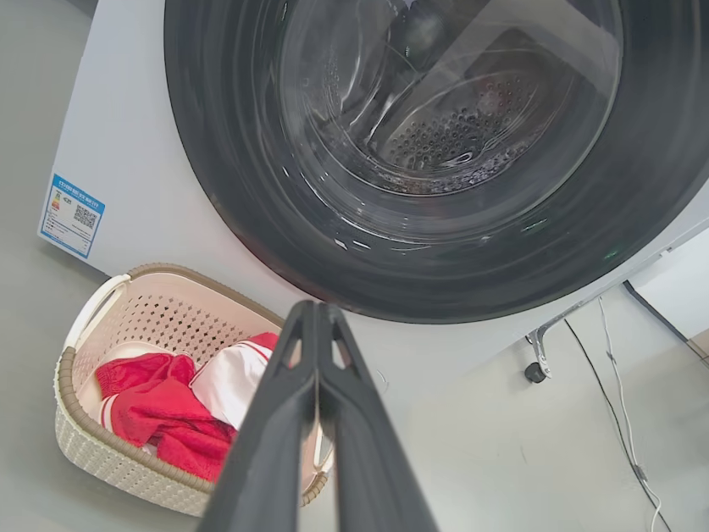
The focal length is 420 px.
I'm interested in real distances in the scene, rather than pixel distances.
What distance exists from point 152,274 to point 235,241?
99mm

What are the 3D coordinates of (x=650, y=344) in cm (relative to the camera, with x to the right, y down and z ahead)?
(162.9, 43.3, 241.0)

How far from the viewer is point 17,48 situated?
72.6 centimetres

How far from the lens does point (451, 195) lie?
459mm

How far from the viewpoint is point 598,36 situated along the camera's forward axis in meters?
0.344

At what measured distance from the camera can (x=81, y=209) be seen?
0.472 m

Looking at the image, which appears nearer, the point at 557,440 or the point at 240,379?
the point at 240,379

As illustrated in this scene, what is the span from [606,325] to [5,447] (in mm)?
2328

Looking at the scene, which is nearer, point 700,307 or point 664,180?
point 664,180

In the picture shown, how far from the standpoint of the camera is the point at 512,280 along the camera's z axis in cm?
41.9

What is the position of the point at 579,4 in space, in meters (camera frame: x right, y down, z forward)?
(0.182, -0.211, 0.333)

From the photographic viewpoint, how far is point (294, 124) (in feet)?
1.367

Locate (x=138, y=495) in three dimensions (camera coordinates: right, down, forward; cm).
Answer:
(-19.3, 20.7, 36.6)

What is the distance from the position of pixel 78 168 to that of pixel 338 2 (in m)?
0.331

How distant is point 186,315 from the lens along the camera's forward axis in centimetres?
50.6

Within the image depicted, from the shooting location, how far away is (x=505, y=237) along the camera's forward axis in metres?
0.421

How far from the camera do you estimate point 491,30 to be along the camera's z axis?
365 millimetres

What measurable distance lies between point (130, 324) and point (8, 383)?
0.431 feet

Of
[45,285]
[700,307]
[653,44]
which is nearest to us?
[653,44]

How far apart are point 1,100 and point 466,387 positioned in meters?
1.078

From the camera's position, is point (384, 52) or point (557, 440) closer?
point (384, 52)

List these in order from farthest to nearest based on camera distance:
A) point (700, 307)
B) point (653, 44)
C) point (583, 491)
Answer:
point (700, 307), point (583, 491), point (653, 44)

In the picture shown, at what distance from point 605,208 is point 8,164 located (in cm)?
76.1
